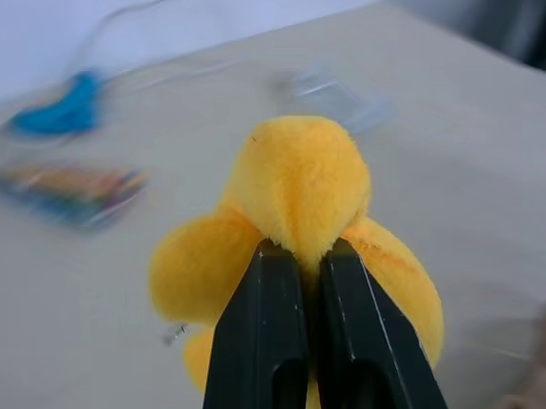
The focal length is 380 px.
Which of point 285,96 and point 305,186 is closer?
point 305,186

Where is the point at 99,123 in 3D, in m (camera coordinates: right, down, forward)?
(-0.210, -0.098, 0.462)

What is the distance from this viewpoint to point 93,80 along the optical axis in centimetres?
51.3

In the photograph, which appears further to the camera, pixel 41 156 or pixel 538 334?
pixel 41 156

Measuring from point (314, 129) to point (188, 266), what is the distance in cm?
4.8

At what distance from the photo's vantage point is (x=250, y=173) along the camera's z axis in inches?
3.68

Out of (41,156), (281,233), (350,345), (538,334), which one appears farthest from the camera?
(41,156)

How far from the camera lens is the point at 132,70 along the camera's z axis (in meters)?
0.553

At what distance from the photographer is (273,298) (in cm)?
6.7

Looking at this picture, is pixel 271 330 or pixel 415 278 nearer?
pixel 271 330

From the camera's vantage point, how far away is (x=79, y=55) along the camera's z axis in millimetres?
508

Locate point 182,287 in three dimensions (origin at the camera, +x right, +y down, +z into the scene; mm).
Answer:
(-23, 22, 98)

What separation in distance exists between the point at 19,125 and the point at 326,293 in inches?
19.61

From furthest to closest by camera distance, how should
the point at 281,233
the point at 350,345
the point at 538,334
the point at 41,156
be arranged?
1. the point at 41,156
2. the point at 538,334
3. the point at 281,233
4. the point at 350,345

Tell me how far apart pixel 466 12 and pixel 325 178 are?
39.15 inches

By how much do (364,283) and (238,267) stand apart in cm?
3.6

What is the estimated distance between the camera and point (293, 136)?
9.1cm

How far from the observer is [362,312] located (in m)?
0.066

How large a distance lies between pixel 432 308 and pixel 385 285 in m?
0.020

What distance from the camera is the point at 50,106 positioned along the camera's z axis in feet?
1.534

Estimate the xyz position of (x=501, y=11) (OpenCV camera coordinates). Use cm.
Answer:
(55.1, -46.9, 91.3)

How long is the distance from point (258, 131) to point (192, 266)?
39 millimetres

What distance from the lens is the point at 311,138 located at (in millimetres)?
93
